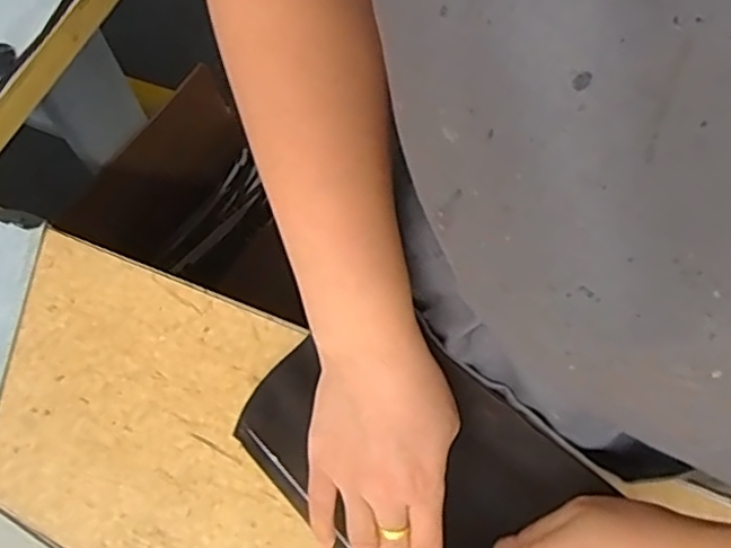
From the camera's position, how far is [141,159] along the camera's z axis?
105.2cm

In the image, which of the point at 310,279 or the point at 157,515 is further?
the point at 157,515

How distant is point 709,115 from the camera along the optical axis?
135 millimetres

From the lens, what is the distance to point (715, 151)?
137mm

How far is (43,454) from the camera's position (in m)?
0.43

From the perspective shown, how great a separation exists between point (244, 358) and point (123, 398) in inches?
3.18

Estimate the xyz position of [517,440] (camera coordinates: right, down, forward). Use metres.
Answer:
(0.081, 0.089, 0.373)

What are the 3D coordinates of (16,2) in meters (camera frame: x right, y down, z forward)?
(-0.298, -0.231, 0.575)

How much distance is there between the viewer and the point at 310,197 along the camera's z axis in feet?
1.01

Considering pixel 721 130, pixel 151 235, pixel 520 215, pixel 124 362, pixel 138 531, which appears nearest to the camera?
pixel 721 130

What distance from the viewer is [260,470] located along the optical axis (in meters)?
0.42

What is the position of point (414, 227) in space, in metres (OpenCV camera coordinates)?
(0.024, -0.023, 0.342)

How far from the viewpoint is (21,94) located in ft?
1.83

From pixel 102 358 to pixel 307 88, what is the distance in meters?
0.26

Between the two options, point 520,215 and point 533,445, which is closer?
point 520,215

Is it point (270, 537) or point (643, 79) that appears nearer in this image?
point (643, 79)

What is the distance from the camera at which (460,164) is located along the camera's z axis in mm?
190

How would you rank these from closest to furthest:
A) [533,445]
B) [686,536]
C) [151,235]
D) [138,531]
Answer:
[686,536] < [533,445] < [138,531] < [151,235]

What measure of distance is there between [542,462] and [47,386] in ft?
1.02

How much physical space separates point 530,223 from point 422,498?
0.21 metres

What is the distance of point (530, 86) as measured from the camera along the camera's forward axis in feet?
0.53

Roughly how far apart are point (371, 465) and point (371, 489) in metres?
0.01

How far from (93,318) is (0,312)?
64 millimetres
